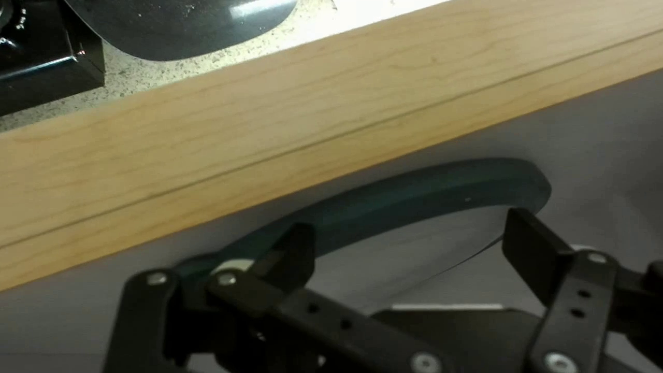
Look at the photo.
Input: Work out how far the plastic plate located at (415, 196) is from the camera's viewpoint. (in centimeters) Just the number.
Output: 16
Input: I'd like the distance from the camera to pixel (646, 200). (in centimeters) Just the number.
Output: 41
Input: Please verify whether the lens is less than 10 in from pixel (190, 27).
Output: no
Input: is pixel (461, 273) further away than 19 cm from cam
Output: yes
